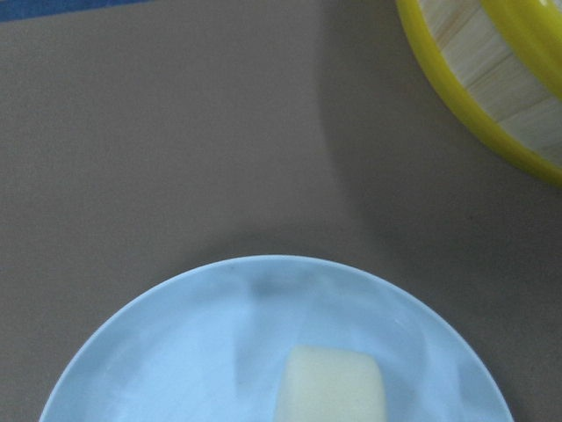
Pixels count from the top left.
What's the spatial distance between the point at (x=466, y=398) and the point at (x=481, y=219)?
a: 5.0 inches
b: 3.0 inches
b
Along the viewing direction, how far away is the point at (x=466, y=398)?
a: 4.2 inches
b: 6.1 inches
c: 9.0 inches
b
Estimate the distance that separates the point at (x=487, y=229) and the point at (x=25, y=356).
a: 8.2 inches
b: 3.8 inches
a
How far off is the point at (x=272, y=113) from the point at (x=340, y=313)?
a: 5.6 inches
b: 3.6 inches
b
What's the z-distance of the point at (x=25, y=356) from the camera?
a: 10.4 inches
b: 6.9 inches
b
